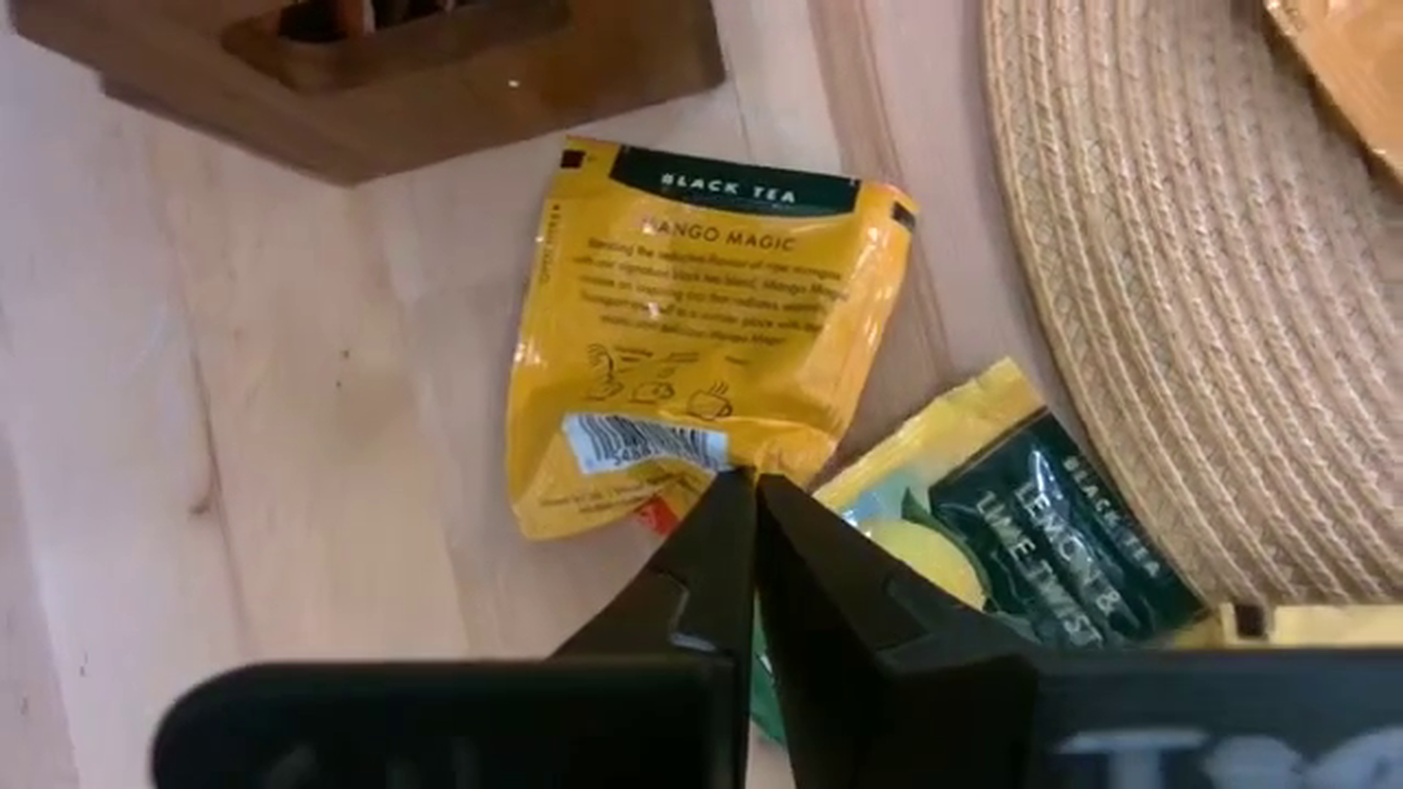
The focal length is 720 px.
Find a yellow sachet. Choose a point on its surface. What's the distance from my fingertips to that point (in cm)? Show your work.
Where the fingertips would meet: pixel (766, 514), depth ≈ 10.9 cm
Yellow sachet: pixel (724, 266), depth ≈ 12.2 cm
Ahead = object depth − fingertip depth = 12.2 − 10.9 = 1.3 cm
Right of the fingertips ≈ -0.6 cm
Down from the fingertips ≈ -4.0 cm
Straight-line distance = √(ahead² + right² + down²) = √(1.3² + (-0.6)² + (-4.0)²) = 4.2 cm
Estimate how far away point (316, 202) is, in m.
0.137
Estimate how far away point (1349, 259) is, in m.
0.113
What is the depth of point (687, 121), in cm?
13.0
